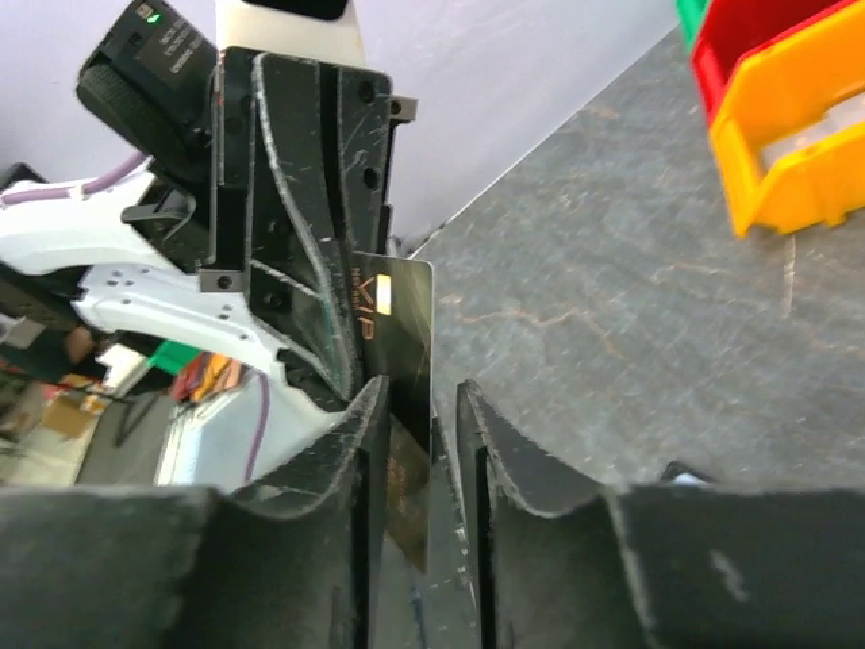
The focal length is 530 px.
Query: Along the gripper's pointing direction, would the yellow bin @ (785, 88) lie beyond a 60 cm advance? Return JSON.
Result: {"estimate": false}
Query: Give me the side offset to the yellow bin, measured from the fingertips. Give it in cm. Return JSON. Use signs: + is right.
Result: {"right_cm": 27.6}
